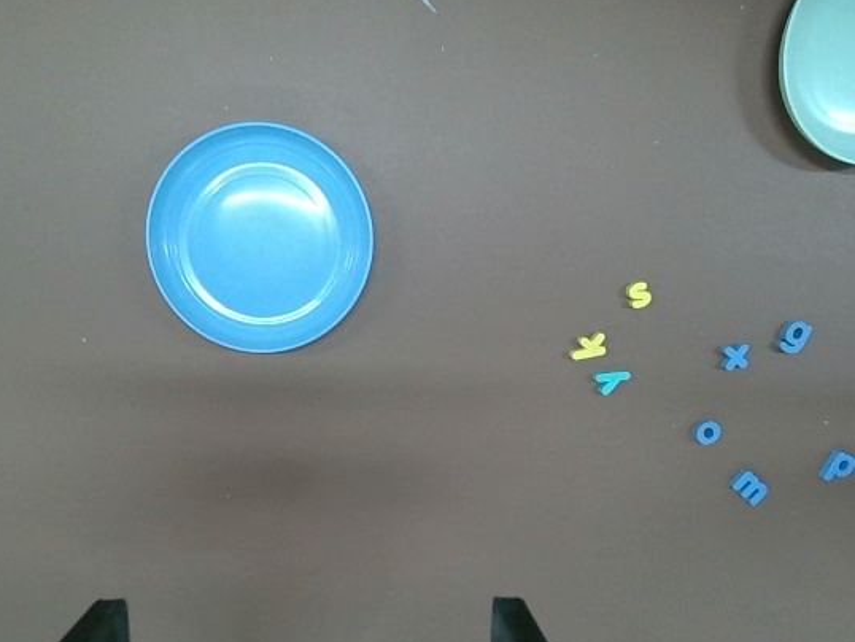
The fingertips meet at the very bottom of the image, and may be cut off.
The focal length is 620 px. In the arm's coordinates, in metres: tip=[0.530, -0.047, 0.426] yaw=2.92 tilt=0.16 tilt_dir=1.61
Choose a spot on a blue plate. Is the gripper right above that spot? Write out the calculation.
Blue plate: at (258, 239)
Where the gripper would land: (319, 337)
Error right in the picture ≈ -0.053 m
Error up in the picture ≈ 0.089 m
Picture right, in the arm's axes = (cos(yaw), sin(yaw)) = (cos(2.92), sin(2.92)) = (-0.976, 0.220)
Picture up, in the arm's axes = (-sin(yaw), cos(yaw)) = (-0.220, -0.976)
Move = error right × picture right + error up × picture up = -0.053 × (-0.976, 0.220) + 0.089 × (-0.220, -0.976) = (0.032, -0.099) m
New position = tip + move = (0.530, -0.047) + (0.032, -0.099) = (0.562, -0.146) m
Distance to move = √(0.032² + (-0.099)²) = 0.104 m
Lined up (within 0.02 m)? 0.104 ≥ 0.02, so no
